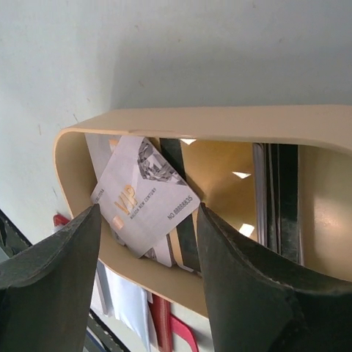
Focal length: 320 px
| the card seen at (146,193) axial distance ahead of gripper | 0.022 m |
